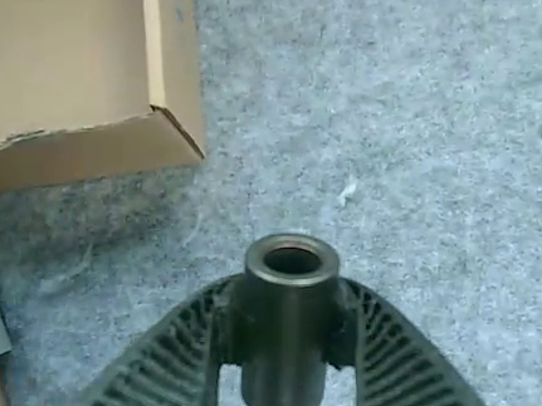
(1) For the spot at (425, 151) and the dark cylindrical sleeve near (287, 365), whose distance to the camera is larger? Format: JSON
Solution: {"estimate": "spot at (425, 151)"}
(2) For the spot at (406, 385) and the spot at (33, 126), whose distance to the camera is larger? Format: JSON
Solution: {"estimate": "spot at (33, 126)"}
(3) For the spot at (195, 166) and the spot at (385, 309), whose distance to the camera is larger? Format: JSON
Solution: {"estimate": "spot at (195, 166)"}
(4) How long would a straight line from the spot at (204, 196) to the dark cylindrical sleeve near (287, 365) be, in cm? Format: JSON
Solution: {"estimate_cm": 11.5}
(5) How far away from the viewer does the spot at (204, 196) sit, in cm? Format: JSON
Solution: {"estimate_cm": 21.7}
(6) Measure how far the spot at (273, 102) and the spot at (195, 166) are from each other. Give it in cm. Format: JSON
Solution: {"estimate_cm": 3.9}
